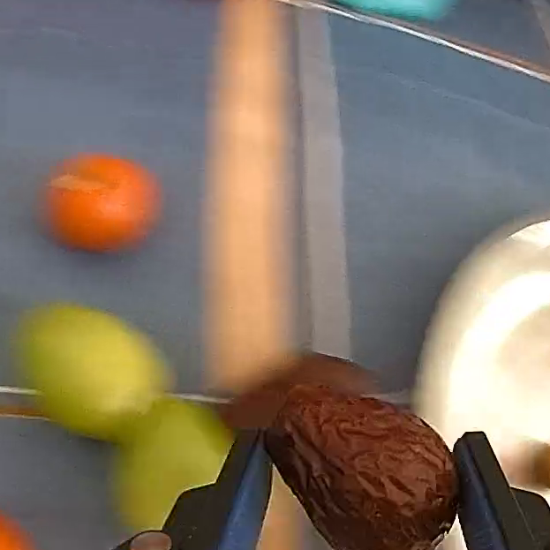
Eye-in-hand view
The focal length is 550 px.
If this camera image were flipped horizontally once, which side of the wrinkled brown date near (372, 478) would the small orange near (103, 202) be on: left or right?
right

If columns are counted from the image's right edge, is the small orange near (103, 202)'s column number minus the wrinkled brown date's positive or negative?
positive

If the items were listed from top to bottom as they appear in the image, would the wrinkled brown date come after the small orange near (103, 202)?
yes

